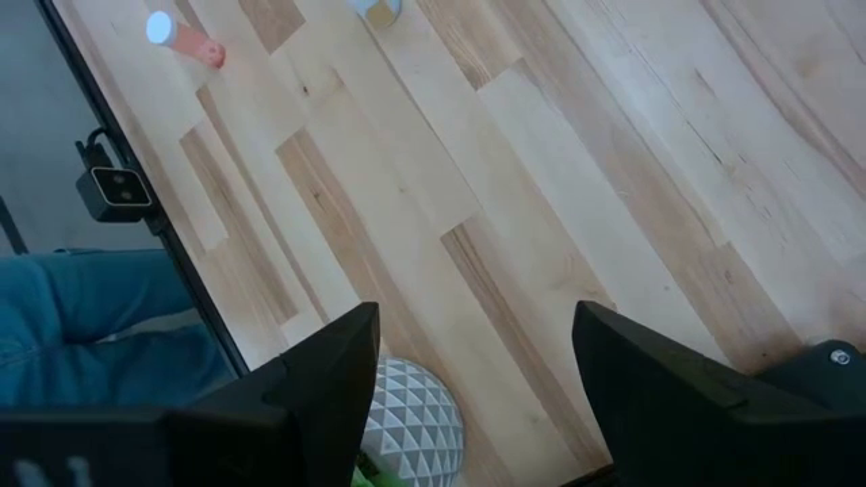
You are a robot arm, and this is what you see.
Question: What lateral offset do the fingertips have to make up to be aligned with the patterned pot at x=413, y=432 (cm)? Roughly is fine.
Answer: 3 to the left

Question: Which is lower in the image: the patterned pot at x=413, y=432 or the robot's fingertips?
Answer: the patterned pot at x=413, y=432

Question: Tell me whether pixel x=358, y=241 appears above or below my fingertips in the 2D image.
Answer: above

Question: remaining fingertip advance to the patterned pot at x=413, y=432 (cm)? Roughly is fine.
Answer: 12

